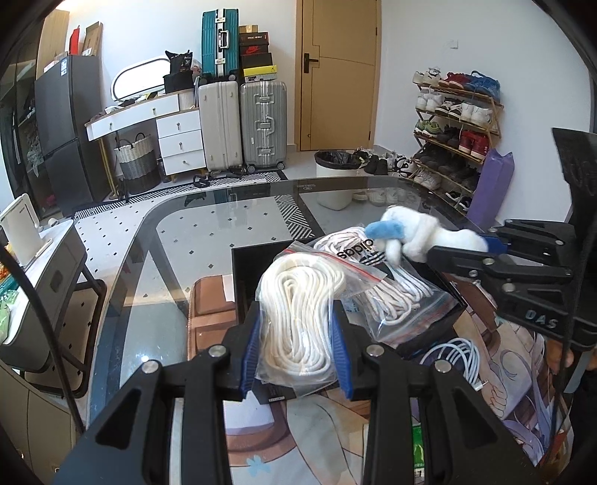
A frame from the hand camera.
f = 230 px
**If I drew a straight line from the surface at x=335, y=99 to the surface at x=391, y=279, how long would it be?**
~243 cm.

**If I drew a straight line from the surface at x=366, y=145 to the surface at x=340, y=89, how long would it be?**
~76 cm.

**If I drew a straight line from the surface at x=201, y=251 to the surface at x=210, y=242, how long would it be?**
~2 cm.

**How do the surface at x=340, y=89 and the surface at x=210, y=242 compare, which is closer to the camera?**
The surface at x=210, y=242.

